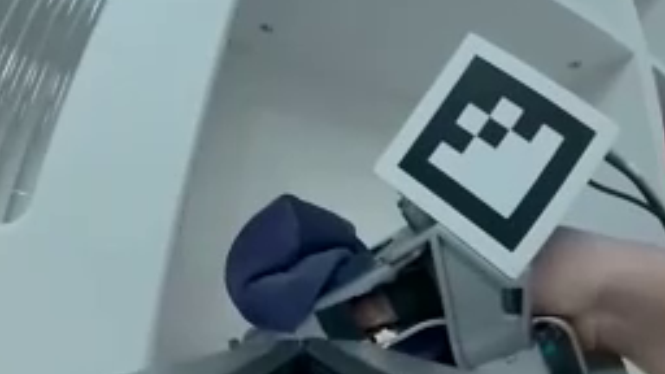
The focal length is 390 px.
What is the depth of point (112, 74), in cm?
15.2
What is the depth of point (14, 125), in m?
0.143
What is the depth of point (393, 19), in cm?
36.7
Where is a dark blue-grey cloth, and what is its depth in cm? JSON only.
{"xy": [294, 253], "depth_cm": 18.0}
